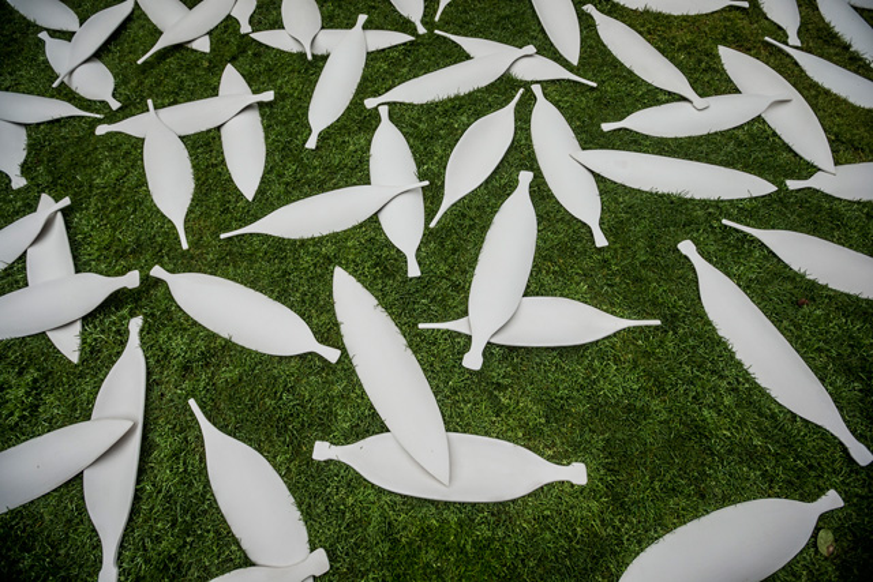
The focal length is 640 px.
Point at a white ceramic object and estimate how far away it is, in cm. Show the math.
Pixel: (468, 468)
Edges: (313, 457), (585, 479)
Apparent span = √((585 − 313)² + (479 − 457)²) = 273 px
Actual span ≈ 49.0 cm
Depth = focal length × actual span ÷ apparent span = 640 × 49.0 ÷ 273 = 114.9 cm
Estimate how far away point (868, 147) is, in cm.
145.5
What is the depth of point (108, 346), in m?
1.285
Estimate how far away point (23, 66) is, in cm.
162.7
